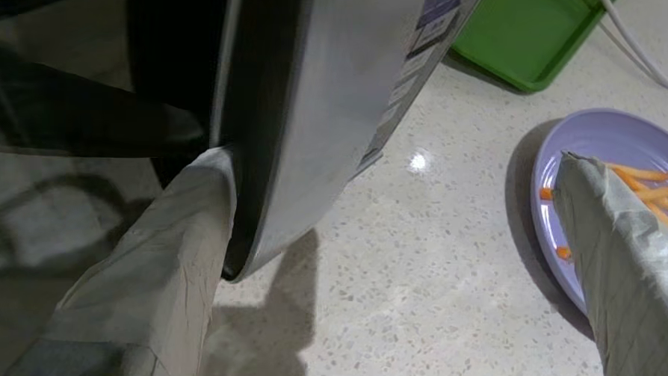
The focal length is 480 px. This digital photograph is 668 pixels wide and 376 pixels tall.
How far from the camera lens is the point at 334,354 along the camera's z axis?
0.259 meters

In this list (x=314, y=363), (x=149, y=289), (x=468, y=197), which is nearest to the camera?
(x=149, y=289)

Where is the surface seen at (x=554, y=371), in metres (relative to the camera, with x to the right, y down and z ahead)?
(0.134, 0.112, 0.284)

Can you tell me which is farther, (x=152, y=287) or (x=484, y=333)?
(x=484, y=333)

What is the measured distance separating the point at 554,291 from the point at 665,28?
34.3 centimetres

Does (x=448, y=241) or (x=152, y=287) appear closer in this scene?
(x=152, y=287)

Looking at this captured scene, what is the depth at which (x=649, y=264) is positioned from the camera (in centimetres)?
8.4

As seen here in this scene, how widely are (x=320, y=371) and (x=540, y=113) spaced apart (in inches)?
10.47

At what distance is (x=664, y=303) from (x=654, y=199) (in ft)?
1.077

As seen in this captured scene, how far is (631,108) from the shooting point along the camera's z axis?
408mm

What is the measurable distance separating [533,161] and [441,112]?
79 millimetres

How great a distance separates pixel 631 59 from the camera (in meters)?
0.438

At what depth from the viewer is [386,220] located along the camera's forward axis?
30.5cm

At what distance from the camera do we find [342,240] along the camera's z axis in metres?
0.292

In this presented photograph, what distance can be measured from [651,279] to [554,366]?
0.236m

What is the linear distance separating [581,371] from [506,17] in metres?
0.290

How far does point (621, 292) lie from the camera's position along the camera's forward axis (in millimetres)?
90

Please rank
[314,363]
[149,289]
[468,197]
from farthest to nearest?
[468,197], [314,363], [149,289]

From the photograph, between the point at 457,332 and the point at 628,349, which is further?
the point at 457,332

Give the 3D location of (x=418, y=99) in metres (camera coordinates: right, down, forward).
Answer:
(0.064, -0.066, 0.358)

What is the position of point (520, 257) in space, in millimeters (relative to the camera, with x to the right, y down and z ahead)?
(125, 47, 316)

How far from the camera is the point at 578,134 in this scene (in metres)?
0.358

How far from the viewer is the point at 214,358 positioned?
24.5cm
